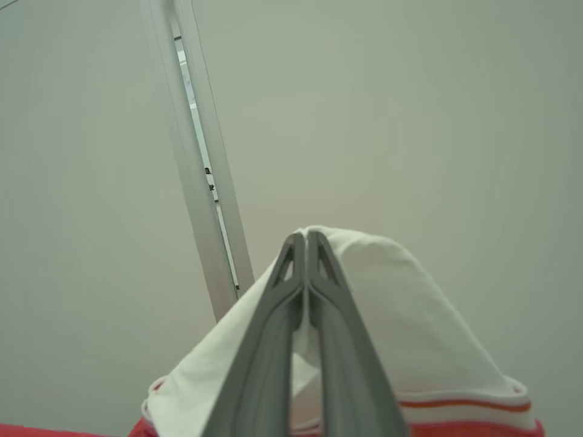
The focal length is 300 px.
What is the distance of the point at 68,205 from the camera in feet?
1.689

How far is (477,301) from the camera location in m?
0.430

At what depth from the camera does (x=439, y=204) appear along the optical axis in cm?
42.3

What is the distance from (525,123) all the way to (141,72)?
0.567 metres

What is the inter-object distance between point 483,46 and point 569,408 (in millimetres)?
546

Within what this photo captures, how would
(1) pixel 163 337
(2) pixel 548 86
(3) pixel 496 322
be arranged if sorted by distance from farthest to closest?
(1) pixel 163 337 > (3) pixel 496 322 > (2) pixel 548 86

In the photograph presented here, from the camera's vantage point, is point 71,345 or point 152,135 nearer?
point 152,135

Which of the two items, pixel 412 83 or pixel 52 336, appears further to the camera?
pixel 52 336

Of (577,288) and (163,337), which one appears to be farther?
(163,337)

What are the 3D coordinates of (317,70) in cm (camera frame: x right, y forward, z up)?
(3.8, 42.6, 21.3)

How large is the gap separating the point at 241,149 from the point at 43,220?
1.272ft

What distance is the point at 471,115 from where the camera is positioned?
0.400 meters

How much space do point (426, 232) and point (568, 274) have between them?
0.207 meters

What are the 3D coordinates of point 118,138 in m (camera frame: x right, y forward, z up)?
(-0.284, 0.487, 0.131)

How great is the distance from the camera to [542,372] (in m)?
0.426

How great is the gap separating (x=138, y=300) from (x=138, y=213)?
5.90 inches

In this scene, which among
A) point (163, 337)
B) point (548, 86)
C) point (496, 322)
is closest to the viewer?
point (548, 86)

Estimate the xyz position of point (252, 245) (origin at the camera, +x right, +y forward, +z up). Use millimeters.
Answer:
(-61, 477, -43)

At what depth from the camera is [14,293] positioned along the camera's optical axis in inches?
21.74

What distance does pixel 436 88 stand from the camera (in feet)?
1.321

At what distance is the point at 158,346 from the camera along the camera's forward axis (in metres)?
0.514

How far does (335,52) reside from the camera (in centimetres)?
41.8

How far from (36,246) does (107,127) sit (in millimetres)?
262
